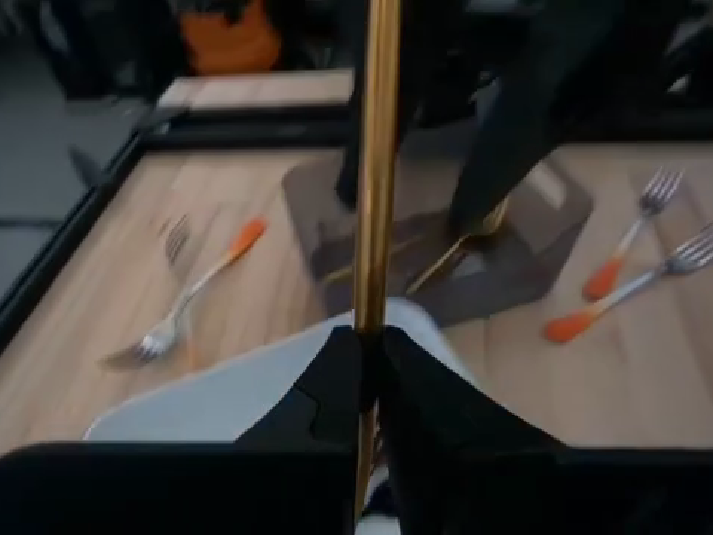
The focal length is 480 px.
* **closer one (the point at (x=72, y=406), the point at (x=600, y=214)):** the point at (x=72, y=406)
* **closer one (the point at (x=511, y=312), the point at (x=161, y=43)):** the point at (x=511, y=312)
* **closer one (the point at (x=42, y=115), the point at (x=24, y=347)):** the point at (x=24, y=347)
